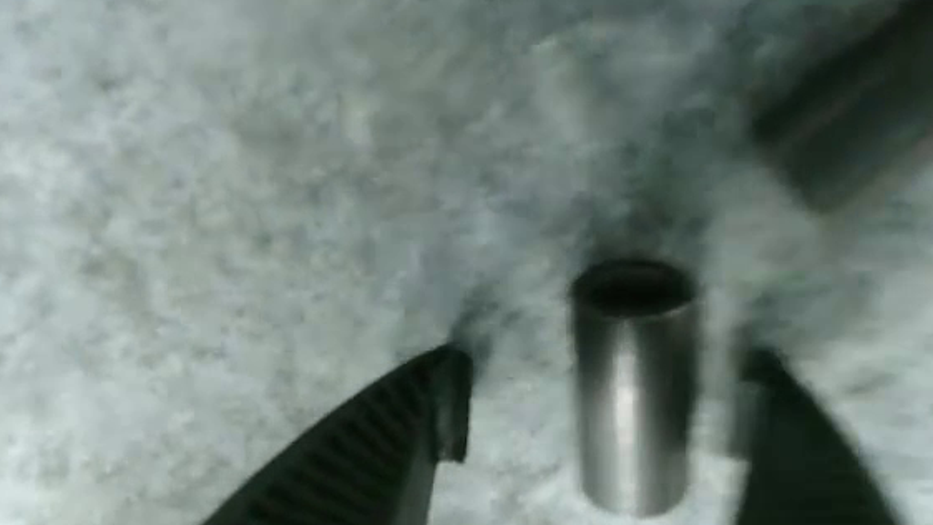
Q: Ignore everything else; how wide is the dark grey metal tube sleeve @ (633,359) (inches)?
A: Around 0.7 in, I'd say.
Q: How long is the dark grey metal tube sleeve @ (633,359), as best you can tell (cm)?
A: It comes to about 4.2 cm.
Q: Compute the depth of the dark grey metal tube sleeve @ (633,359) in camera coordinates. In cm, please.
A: Somewhere near 10.8 cm.
